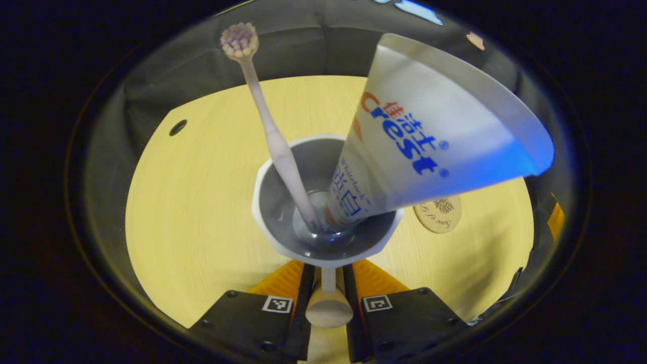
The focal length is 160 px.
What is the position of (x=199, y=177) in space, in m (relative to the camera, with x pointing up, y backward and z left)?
(0.018, -0.214, 0.213)

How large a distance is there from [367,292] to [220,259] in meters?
0.192

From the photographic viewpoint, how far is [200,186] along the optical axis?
0.207 m

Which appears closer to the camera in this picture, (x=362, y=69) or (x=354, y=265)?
(x=354, y=265)

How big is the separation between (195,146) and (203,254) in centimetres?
23.5

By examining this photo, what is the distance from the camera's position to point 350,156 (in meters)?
0.065

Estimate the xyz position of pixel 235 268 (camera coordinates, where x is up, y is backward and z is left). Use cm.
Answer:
(-11.9, -16.2, 11.6)

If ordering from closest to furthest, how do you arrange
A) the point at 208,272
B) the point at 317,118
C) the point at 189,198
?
the point at 208,272
the point at 189,198
the point at 317,118

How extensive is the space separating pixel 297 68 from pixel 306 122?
1.015 feet

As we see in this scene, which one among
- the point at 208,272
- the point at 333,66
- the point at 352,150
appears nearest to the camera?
the point at 352,150

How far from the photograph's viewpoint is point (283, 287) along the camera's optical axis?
0.083 meters

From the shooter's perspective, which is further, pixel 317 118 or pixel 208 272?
pixel 317 118

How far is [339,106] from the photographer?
28.7 centimetres

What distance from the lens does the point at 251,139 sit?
24.6 centimetres

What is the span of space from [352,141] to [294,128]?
22.5cm

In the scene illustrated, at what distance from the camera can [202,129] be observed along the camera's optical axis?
0.859ft

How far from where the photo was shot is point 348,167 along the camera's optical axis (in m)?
0.069

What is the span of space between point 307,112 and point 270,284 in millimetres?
301

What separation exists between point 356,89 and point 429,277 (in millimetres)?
452

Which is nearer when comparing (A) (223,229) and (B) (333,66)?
(A) (223,229)

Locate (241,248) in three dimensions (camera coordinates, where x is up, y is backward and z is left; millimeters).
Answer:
(-89, -175, 107)

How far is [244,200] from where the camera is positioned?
20.2 centimetres

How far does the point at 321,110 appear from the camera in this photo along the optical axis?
27.9 centimetres
